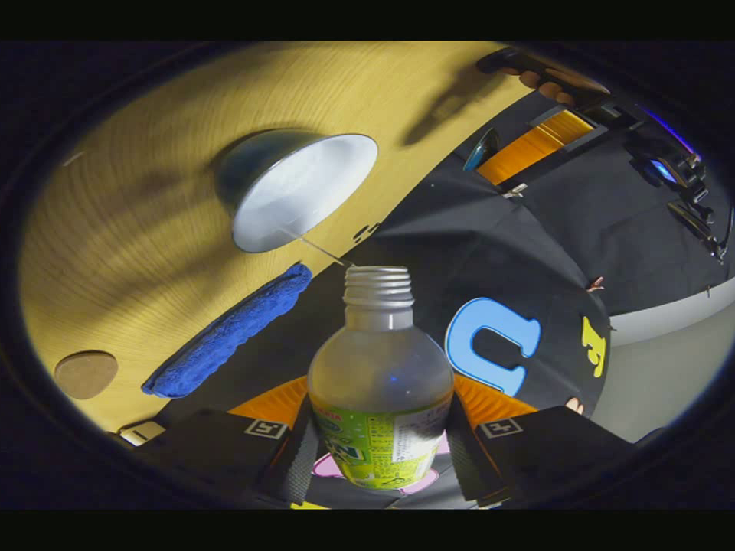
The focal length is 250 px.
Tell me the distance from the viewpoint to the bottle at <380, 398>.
~0.074m
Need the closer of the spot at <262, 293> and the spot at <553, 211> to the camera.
the spot at <262, 293>
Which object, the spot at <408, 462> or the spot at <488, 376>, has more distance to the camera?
the spot at <488, 376>
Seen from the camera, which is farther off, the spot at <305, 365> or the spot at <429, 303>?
the spot at <429, 303>
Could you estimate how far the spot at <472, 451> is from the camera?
~0.057m
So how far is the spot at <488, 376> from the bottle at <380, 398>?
~0.551m
